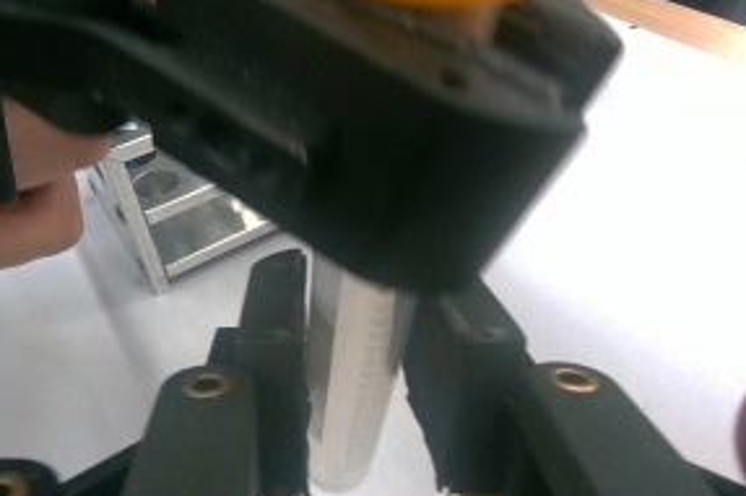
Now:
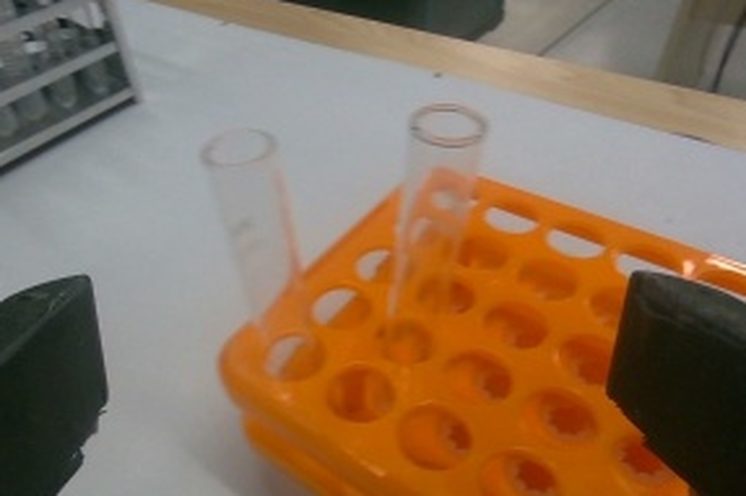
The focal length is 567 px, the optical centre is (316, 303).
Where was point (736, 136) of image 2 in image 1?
out of view
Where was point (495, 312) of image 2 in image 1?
out of view
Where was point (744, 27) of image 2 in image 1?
out of view
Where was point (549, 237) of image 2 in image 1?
out of view
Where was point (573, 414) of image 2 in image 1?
out of view
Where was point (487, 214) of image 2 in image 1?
out of view
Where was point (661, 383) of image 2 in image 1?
on the gripper
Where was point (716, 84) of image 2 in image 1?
out of view
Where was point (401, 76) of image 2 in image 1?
out of view
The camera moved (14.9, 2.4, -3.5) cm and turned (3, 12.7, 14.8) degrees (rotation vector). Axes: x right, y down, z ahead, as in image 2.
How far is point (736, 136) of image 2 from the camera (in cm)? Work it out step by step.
In image 1: out of view, so can't triangulate
Estimated depth ≈ 33.6 cm
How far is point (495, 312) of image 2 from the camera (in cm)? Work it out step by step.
In image 1: out of view, so can't triangulate
Estimated depth ≈ 16.7 cm
